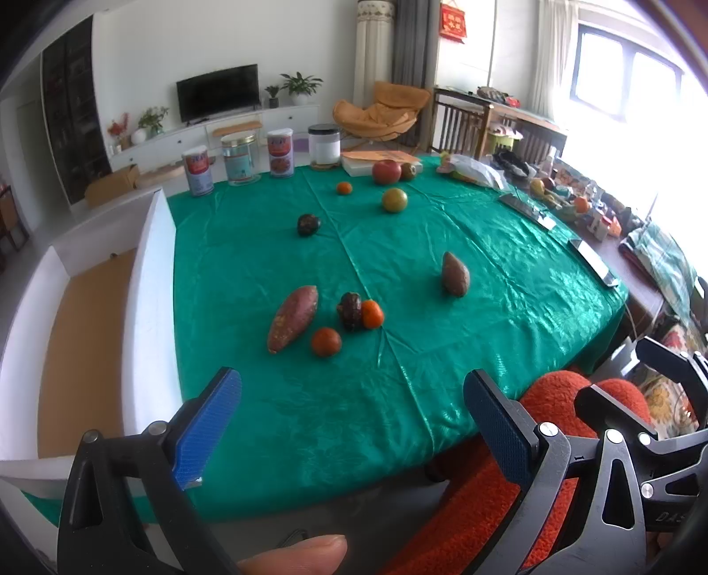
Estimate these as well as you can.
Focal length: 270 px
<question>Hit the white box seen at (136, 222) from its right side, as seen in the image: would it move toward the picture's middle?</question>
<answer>no</answer>
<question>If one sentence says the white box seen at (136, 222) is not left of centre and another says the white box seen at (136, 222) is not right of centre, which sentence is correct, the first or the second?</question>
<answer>the second</answer>
